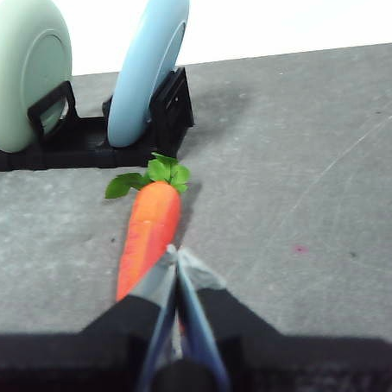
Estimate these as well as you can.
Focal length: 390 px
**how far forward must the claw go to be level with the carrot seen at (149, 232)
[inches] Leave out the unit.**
6.1

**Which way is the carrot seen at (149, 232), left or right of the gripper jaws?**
left

